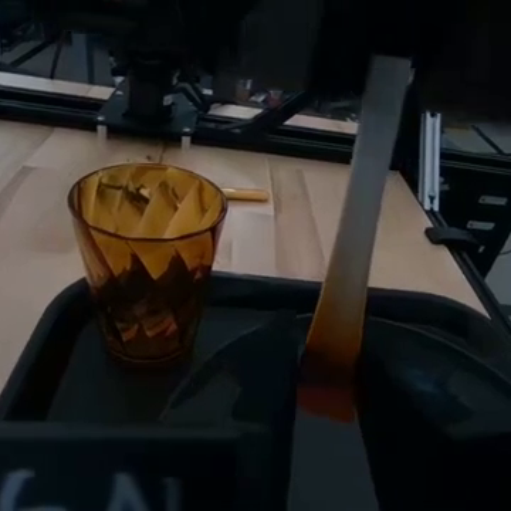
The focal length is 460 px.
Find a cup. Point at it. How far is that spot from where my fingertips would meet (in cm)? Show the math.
Where the fingertips would meet: pixel (329, 340), depth ≈ 11.0 cm
Cup: pixel (149, 207), depth ≈ 29.1 cm
Forward = object depth − fingertip depth = 29.1 − 11.0 = 18.1 cm
Right of the fingertips ≈ -9.7 cm
Down from the fingertips ≈ -5.2 cm
Straight-line distance = √(forward² + right² + down²) = √(18.1² + (-9.7)² + (-5.2)²) = 21.2 cm
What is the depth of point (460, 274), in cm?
47.3
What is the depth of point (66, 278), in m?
0.374
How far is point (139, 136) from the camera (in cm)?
61.4
